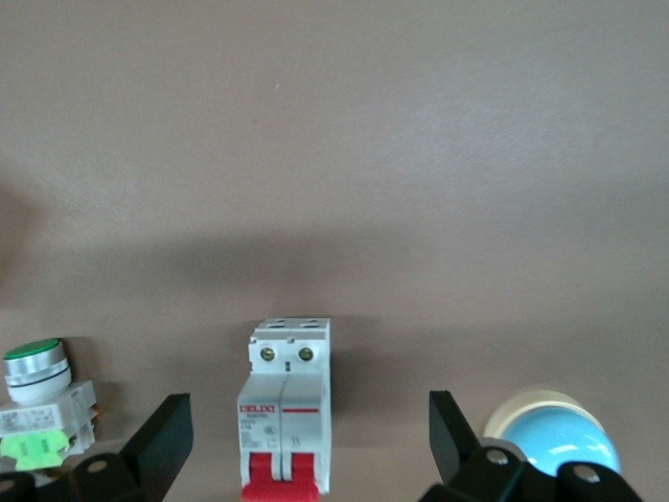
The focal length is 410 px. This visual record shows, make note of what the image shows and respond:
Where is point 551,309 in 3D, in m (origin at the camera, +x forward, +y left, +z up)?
(0.223, -0.119, -0.031)

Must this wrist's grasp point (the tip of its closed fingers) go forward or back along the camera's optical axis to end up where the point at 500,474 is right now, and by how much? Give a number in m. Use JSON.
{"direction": "back", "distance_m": 0.067}

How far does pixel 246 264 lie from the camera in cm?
22.6

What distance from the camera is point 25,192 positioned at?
0.23 m

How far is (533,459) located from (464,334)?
0.228ft

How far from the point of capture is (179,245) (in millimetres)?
226

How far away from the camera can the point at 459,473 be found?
0.10 m

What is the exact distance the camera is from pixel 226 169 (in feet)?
0.72

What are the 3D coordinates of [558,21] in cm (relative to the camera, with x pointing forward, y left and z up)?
(20.4, -11.3, 11.8)

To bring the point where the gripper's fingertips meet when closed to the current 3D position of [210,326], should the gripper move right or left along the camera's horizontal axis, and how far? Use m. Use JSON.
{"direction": "left", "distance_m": 0.061}

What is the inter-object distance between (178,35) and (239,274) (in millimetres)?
131

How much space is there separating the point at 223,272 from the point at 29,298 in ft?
0.38

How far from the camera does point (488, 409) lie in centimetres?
23.2

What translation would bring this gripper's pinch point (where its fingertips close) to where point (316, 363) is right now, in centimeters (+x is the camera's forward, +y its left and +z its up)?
(2.4, -0.1, 0.8)

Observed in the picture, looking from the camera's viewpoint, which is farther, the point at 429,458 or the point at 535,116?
the point at 429,458

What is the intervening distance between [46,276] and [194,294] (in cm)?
8.7

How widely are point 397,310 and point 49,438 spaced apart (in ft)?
0.65

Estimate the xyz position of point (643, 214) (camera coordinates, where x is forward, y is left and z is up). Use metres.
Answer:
(0.215, -0.165, 0.020)

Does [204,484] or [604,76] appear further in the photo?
[204,484]

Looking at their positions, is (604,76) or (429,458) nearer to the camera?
(604,76)

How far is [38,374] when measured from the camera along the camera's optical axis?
21.3cm

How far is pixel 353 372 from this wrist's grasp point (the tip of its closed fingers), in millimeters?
72

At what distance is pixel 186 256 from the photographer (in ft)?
0.74

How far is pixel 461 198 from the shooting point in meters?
0.22

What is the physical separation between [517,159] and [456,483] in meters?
0.17
